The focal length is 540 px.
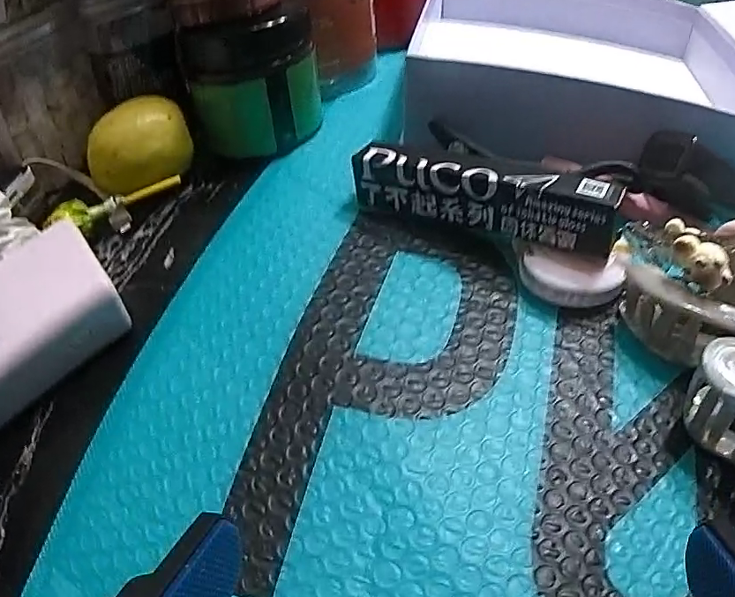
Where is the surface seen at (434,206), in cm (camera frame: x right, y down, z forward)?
(2.8, -4.0, 23.1)

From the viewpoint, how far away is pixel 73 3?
0.771ft

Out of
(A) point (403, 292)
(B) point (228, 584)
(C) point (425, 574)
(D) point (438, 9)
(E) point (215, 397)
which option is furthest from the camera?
(D) point (438, 9)

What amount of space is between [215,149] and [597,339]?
221 millimetres

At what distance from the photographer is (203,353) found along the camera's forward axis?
0.202 m

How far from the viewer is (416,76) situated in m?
0.250

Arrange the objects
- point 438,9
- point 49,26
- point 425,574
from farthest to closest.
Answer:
1. point 438,9
2. point 49,26
3. point 425,574

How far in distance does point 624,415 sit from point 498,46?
1.034ft

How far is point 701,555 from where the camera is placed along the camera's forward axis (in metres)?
0.086

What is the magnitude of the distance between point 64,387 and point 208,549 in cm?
13.9

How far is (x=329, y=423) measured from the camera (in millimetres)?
177

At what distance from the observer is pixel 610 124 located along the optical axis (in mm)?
244

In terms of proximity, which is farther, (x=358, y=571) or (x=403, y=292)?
(x=403, y=292)

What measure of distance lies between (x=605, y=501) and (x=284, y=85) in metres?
0.240

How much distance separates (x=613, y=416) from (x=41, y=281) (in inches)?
9.17

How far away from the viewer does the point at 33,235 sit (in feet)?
0.759

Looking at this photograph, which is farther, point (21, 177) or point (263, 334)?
point (21, 177)

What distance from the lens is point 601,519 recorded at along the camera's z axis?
5.82 inches

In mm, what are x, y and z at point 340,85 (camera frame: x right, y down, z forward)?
(-21, -137, 331)

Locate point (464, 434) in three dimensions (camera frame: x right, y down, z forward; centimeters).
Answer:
(3.1, 4.5, 17.2)

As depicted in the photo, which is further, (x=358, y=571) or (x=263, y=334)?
(x=263, y=334)

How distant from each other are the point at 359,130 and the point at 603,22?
256mm

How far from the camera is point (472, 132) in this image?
267 millimetres
